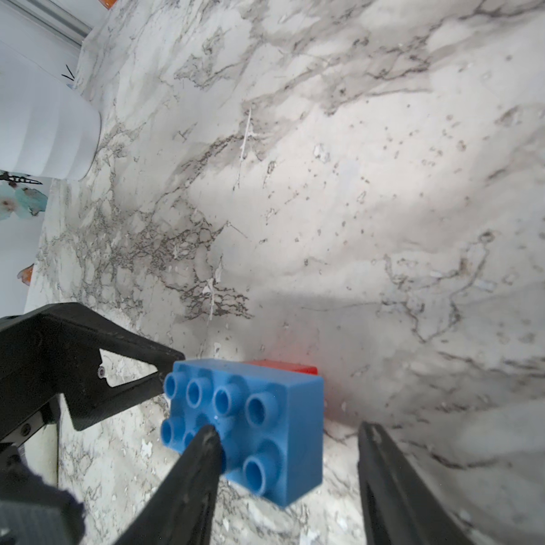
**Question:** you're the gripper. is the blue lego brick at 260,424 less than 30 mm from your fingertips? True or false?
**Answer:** true

